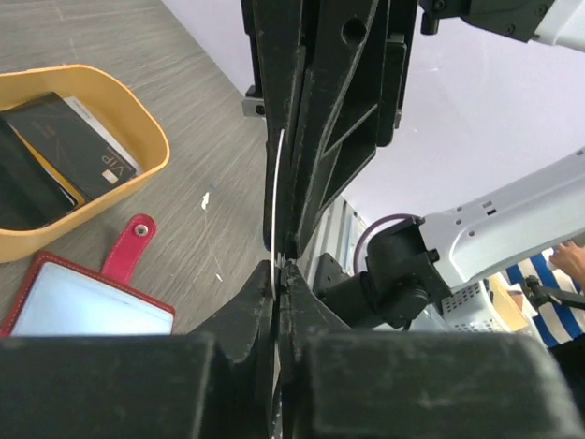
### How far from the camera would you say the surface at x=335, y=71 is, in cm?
14.0 cm.

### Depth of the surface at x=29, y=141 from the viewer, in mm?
264 mm.

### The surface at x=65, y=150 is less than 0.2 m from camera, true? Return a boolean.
False

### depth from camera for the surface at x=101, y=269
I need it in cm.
27.9 cm.

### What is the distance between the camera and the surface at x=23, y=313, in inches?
8.6 in.

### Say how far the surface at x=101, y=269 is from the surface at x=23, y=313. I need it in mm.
64 mm.

